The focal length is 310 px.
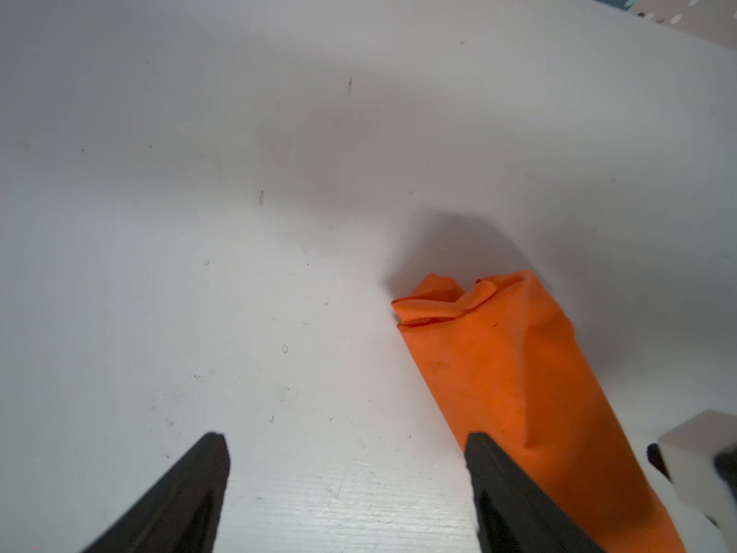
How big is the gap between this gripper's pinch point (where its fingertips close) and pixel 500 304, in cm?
13.8

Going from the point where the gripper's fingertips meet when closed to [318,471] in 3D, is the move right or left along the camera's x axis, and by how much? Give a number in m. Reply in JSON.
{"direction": "left", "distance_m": 0.033}

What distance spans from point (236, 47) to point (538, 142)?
279mm

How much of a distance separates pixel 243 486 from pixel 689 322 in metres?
0.430

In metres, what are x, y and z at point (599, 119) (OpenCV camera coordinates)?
(0.227, -0.147, 0.320)

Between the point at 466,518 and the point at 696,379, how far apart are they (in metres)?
0.262

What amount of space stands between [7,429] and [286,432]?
18.1 cm

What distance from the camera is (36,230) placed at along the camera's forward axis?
7.89 inches

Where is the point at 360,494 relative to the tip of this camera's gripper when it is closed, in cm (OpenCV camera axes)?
(-0.1, 10.8, 14.5)

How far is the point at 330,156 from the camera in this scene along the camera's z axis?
253mm

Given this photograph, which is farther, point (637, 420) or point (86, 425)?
point (637, 420)

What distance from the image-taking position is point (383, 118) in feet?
0.873

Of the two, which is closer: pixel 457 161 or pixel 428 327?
pixel 428 327

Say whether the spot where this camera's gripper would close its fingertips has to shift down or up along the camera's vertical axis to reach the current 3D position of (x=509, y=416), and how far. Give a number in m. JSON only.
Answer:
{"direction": "down", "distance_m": 0.030}

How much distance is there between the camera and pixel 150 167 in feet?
0.722

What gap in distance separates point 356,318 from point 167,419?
0.497ft

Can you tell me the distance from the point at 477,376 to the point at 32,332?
0.299m

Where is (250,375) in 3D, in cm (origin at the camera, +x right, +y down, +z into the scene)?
(-8.9, 6.9, 22.7)

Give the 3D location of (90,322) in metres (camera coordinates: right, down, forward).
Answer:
(-0.195, 0.030, 0.205)

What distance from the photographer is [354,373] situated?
245mm

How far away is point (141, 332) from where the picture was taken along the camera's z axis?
0.212 metres

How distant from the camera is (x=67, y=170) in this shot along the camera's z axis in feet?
0.680

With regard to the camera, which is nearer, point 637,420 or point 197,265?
point 197,265

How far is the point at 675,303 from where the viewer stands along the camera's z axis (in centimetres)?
32.3

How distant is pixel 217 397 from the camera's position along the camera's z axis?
221mm
